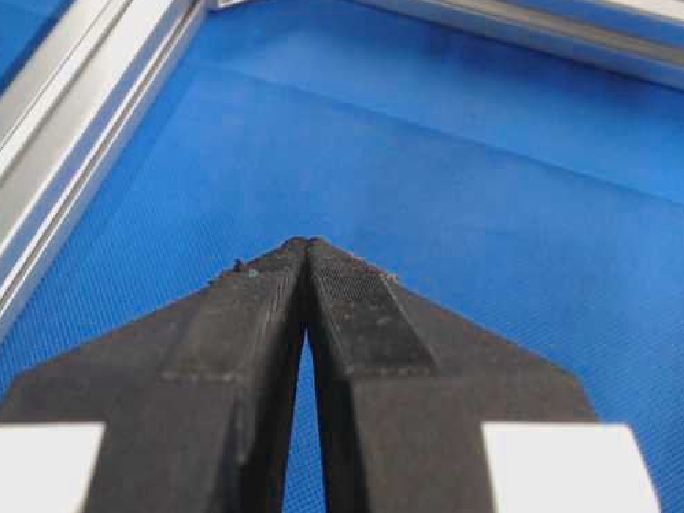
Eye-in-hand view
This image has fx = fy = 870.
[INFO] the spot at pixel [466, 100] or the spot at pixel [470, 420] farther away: spot at pixel [466, 100]
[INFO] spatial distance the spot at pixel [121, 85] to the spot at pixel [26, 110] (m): 0.028
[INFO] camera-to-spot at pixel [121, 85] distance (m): 0.252
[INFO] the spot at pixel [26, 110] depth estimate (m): 0.239
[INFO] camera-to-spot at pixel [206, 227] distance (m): 0.254
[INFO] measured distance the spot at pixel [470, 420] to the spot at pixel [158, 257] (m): 0.187
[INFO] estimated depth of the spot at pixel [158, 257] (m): 0.247
